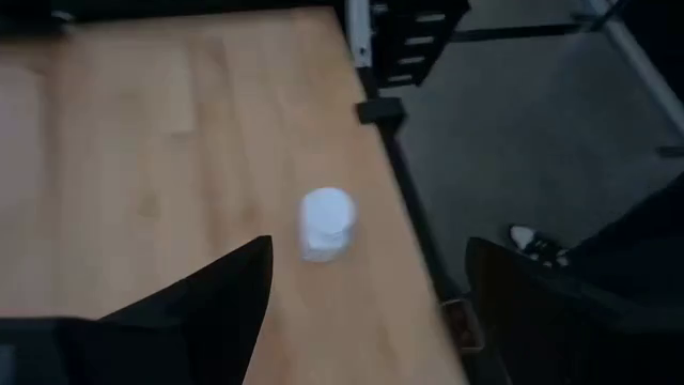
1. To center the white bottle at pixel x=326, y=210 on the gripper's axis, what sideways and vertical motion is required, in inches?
It's 1.0 in left and 1.8 in down in the gripper's frame.
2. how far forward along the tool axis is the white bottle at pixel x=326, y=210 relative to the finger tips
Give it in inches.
Approx. 6.0 in.
